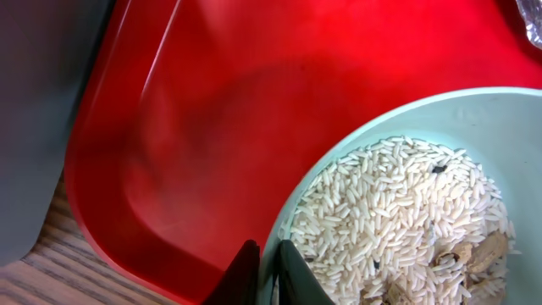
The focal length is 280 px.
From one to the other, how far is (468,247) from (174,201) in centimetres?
13.0

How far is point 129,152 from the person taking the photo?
0.414 feet

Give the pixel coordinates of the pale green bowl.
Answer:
[406,114]

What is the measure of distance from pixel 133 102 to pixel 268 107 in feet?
0.20

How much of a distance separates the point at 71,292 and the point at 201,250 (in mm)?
75

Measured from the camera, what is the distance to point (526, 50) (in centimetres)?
11.0

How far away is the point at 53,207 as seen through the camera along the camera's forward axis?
13.4 cm

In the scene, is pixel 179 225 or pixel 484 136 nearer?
pixel 484 136

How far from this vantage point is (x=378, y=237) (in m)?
0.11

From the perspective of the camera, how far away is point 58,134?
0.12 meters

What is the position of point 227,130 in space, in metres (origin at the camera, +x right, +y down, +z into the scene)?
(-0.018, -0.009, 0.122)

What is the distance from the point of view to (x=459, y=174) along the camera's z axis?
114mm

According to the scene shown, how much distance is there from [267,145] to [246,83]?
28 millimetres

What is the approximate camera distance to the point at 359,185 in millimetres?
115

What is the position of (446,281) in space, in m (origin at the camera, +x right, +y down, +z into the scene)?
(0.075, 0.054, 0.114)

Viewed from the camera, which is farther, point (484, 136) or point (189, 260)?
point (189, 260)

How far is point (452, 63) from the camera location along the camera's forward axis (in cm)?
11.4
